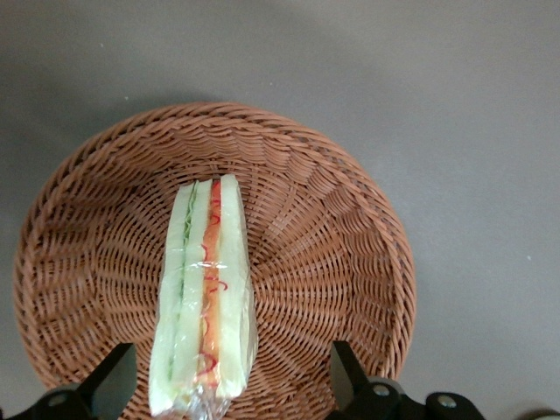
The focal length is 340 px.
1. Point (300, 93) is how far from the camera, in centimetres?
About 27.2cm from the camera.
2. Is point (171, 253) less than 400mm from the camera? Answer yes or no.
Yes.
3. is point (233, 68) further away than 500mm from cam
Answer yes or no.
No.
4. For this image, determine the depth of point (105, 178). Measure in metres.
The depth is 0.242m.
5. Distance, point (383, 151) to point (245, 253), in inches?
Roughly 5.7in in a straight line.
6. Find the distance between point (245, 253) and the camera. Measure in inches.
Close to 8.9in.
